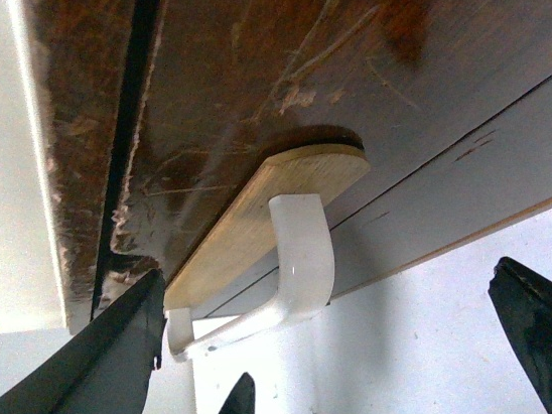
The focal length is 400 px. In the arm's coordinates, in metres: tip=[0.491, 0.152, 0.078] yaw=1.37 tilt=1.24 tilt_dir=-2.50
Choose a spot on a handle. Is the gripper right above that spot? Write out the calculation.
Handle: pixel (303, 258)
Going straight down, the gripper lands at: (309, 272)
Offset right in the picture ≈ 0.006 m
Offset up in the picture ≈ 0.004 m
Picture right, in the arm's axes = (cos(yaw), sin(yaw)) = (cos(1.37), sin(1.37)) = (0.199, 0.980)
Picture up, in the arm's axes = (-sin(yaw), cos(yaw)) = (-0.980, 0.199)
Move = offset right × picture right + offset up × picture up = 0.006 × (0.199, 0.980) + 0.004 × (-0.980, 0.199) = (-0.003, 0.007) m
Goal = tip + move = (0.491, 0.152) + (-0.003, 0.007) = (0.488, 0.159) m
Distance to move = √((-0.003)² + 0.007²) = 0.008 m
Lined up (within 0.02 m)? 0.008 < 0.02, so yes
